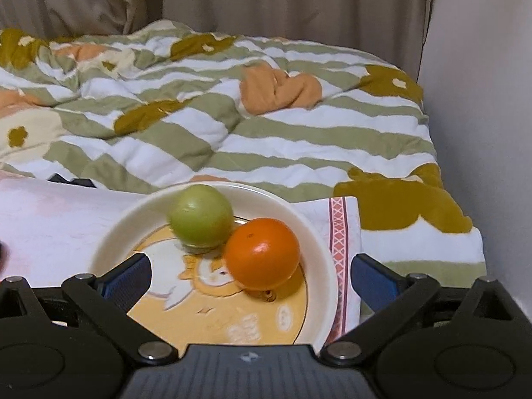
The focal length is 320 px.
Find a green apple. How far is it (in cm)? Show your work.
Pixel: (199, 218)
Edges: (172, 204), (231, 230)
Apparent span = √((231 - 172)² + (230 - 204)²) = 64 px
Physical span ≈ 5.4 cm
Depth = focal length × physical span / apparent span = 320 × 5.4 / 64 = 27.0 cm
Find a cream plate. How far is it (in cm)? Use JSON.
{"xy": [192, 302], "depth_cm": 24.6}
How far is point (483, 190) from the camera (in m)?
0.65
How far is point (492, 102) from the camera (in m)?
0.60
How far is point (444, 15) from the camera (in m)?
0.82
